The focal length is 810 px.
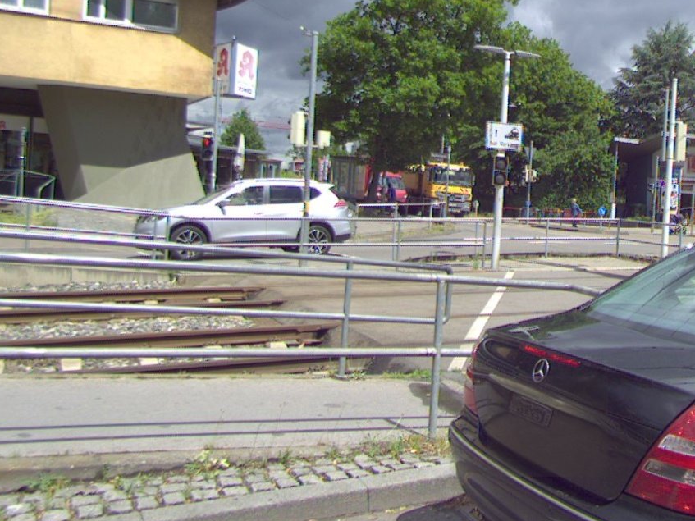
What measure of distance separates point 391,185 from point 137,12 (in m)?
13.1

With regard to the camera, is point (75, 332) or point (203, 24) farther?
point (203, 24)

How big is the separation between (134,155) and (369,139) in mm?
9436

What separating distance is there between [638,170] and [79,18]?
156ft

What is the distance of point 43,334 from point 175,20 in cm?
1851

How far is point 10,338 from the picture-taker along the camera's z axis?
8306mm

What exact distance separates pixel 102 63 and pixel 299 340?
1806 centimetres

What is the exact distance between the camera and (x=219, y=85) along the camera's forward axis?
81.7 ft

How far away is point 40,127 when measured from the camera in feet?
94.5

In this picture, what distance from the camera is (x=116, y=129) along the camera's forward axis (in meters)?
26.3

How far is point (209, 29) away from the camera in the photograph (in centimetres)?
2546

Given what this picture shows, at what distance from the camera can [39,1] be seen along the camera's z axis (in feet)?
79.7

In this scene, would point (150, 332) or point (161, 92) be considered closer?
point (150, 332)

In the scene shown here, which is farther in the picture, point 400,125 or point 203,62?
point 400,125

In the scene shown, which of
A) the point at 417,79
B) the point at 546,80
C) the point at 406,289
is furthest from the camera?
the point at 546,80

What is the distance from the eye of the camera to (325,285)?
12009 mm

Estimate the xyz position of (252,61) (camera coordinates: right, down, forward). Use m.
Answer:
(-2.84, -5.92, 25.54)

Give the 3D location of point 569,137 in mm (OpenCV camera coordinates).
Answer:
(16762, -8940, 59066)

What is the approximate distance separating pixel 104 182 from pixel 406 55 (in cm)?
1247

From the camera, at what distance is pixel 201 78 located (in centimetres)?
2551

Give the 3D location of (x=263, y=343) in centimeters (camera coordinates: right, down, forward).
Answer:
(-82, 81, 879)

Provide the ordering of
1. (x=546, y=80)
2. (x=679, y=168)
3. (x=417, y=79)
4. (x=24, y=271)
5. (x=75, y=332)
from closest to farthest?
(x=75, y=332), (x=24, y=271), (x=417, y=79), (x=679, y=168), (x=546, y=80)

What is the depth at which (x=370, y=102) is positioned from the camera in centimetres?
3090
